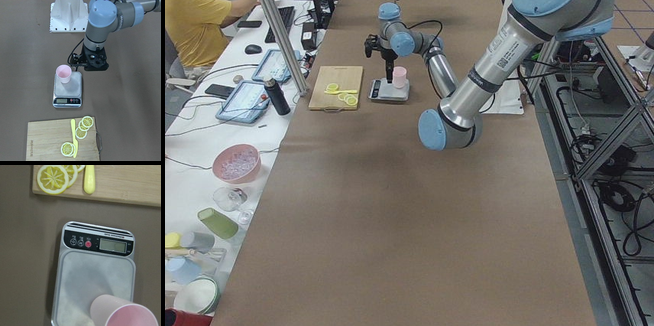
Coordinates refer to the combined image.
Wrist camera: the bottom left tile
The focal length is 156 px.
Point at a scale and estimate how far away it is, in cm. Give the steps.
Pixel: (88, 278)
Edge pixels: (57, 272), (134, 282)
Size in pixels = sqrt((134 - 57)^2 + (282 - 272)^2) = 78 px
Physical size: about 14.5 cm
Distance from the camera = focal length * physical size / size in pixels = 156 * 14.5 / 78 = 29.0 cm
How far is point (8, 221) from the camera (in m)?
0.305
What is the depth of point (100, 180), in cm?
31.4
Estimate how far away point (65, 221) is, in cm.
31.9
